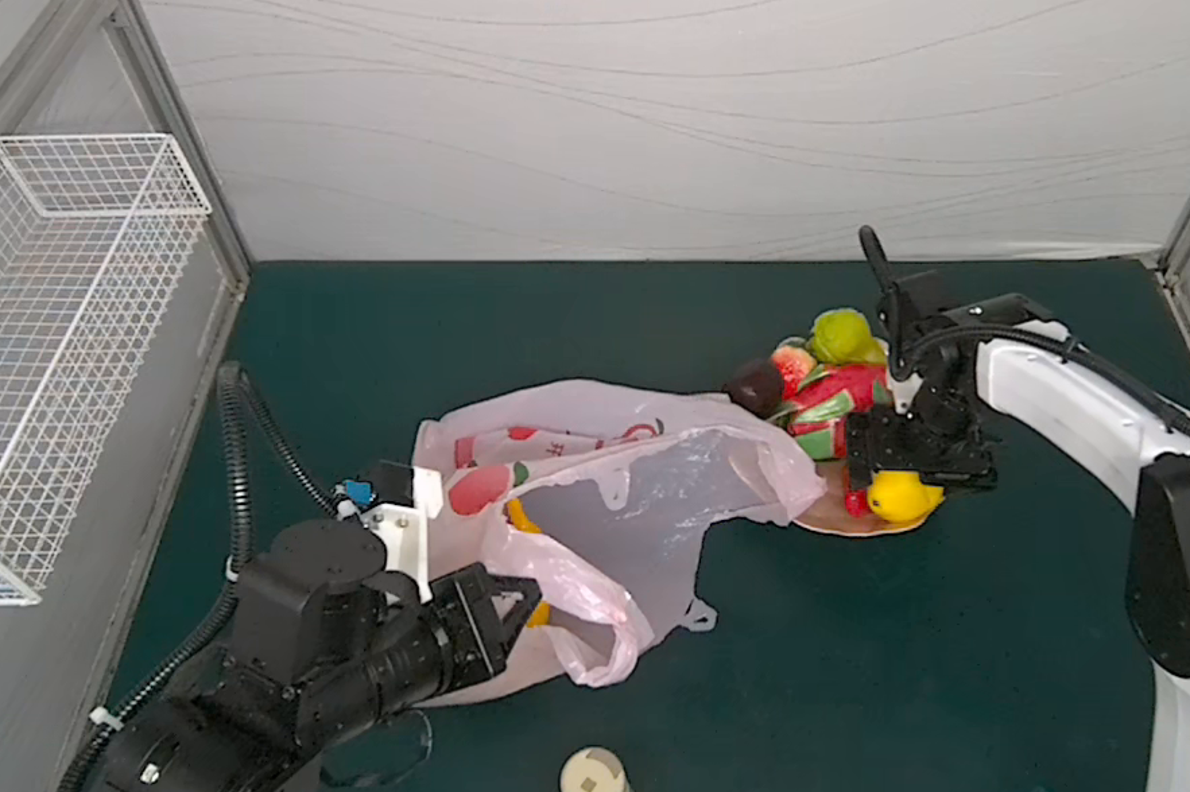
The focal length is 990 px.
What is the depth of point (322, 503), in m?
0.60
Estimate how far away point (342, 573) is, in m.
0.49
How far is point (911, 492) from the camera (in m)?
0.93
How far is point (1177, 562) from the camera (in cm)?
53.4
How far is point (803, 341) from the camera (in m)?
1.05
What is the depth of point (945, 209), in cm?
122.8
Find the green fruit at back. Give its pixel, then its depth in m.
(840, 338), 1.032 m
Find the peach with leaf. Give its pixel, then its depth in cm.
(793, 363), 102.3 cm
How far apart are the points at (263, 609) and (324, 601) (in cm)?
3.0
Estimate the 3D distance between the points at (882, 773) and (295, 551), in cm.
60.4
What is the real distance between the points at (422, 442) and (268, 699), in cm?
55.4
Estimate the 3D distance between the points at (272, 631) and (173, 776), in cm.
7.3
